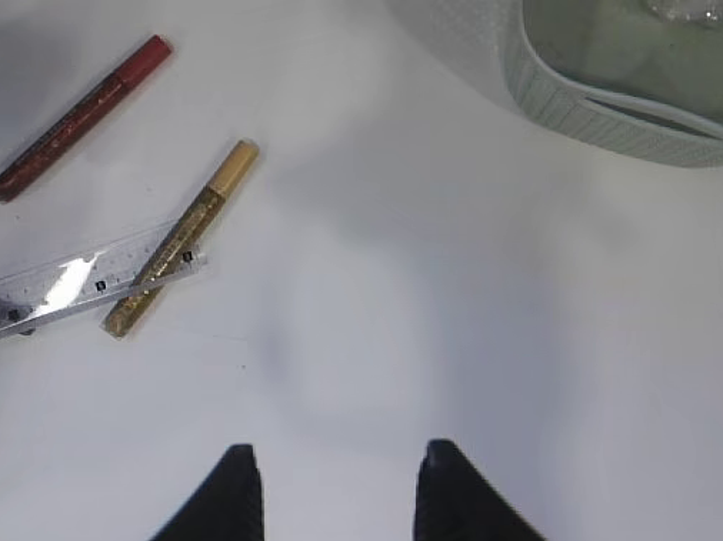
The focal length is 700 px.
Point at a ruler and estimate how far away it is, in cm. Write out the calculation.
Location: (83, 281)
Endpoints: (48, 264), (66, 317)
Apparent size = sqrt((66 - 48)^2 + (317 - 264)^2) = 56 px
Actual size ≈ 3.3 cm
Distance from the camera = focal length * actual size / apparent size = 700 * 3.3 / 56 = 41.2 cm
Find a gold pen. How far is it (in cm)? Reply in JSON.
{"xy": [219, 189], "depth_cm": 38.7}
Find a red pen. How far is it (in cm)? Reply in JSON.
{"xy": [112, 92], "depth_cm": 39.5}
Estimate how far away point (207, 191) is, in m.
0.388
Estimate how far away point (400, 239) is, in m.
0.391
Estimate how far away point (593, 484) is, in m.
0.376
